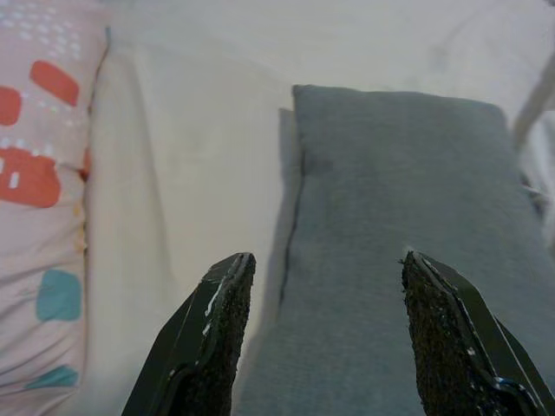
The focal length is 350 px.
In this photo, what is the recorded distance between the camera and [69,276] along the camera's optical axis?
1.173ft

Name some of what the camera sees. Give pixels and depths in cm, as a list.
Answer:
- grey fabric (408, 217): 30.7 cm

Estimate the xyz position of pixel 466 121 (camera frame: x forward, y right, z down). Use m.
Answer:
(0.379, 0.197, -0.093)

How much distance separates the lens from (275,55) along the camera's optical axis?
2.045 feet

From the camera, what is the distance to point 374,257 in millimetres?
297

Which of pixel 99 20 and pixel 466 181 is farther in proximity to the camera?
pixel 99 20

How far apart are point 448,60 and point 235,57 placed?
1.237 ft

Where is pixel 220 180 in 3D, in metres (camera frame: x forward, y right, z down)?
(0.470, -0.077, -0.038)

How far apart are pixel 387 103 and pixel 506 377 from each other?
380 mm

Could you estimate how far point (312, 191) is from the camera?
0.371 metres

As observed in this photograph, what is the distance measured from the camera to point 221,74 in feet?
1.936

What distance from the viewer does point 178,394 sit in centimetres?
6.4

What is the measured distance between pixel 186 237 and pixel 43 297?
15.0cm

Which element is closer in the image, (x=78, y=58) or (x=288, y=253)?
(x=288, y=253)

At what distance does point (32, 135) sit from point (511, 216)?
0.478 m

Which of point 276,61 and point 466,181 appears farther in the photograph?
point 276,61

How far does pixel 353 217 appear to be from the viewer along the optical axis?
32.1cm

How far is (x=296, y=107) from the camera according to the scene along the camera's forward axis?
46.8 centimetres
